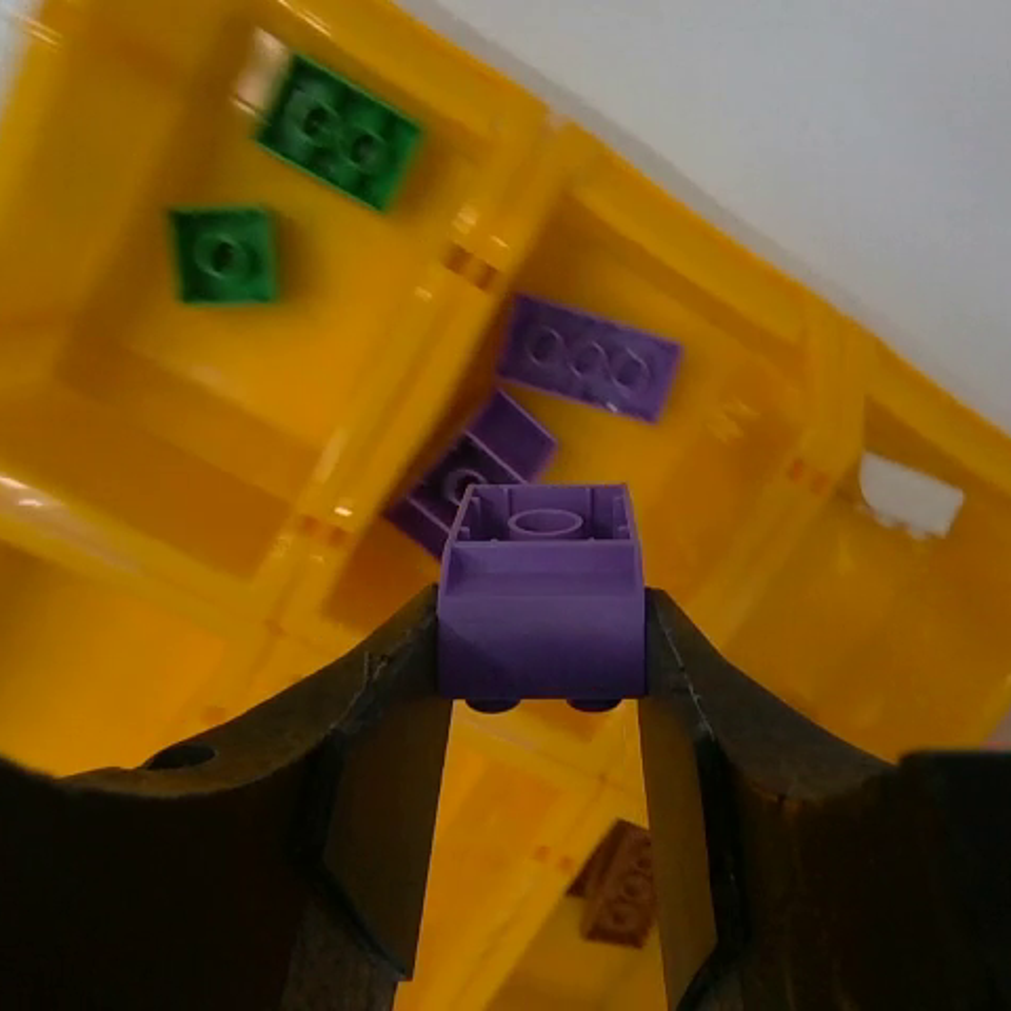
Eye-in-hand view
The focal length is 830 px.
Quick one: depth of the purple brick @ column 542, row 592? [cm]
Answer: 12.8
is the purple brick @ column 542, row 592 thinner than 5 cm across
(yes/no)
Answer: Yes
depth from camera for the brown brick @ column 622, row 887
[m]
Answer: 0.374
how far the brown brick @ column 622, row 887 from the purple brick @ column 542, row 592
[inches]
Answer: 11.7
